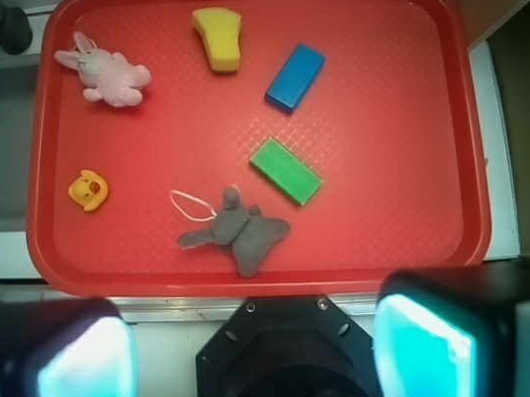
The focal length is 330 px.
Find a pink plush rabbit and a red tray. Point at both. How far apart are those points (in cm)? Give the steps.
Pink plush rabbit: pixel (108, 74), depth ≈ 27.6 cm
Red tray: pixel (402, 142), depth ≈ 29.7 cm
Offset in the image plane ≈ 26.9 cm
Depth offset = 29.7 - 27.6 = 2.1 cm
Distance = √(offset in the image plane² + depth offset²) = √(26.9² + 2.1²) = 27.0 cm
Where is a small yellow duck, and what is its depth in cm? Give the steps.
Position in the image: (88, 191)
Opposite edges: (74, 179), (104, 202)
Size in the image = √((104 - 74)² + (202 - 179)²) = 38 px
True size ≈ 3.3 cm
Depth = focal length · true size / size in the image = 330 · 3.3 / 38 = 28.7 cm
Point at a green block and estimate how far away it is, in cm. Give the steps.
Position in the image: (287, 170)
Opposite edges: (259, 148), (313, 195)
Size in the image = √((313 - 259)² + (195 - 148)²) = 72 px
True size ≈ 6.1 cm
Depth = focal length · true size / size in the image = 330 · 6.1 / 72 = 28.0 cm
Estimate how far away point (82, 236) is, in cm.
28.9
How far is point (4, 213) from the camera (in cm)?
30.3
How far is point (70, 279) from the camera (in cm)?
27.4
